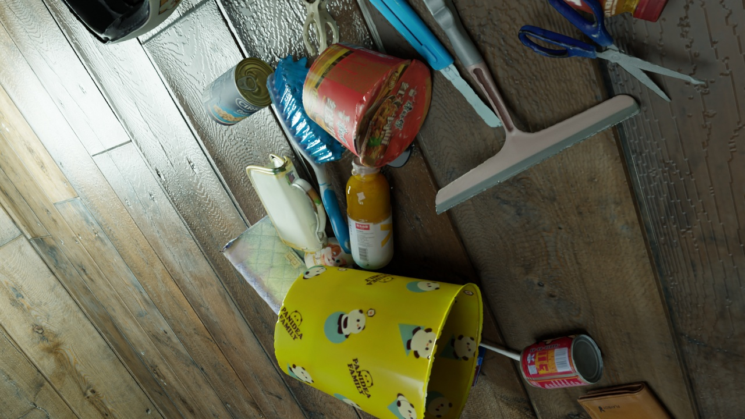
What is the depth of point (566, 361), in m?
0.713
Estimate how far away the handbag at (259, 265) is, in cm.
97.6
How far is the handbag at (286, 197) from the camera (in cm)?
87.3
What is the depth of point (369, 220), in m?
0.772
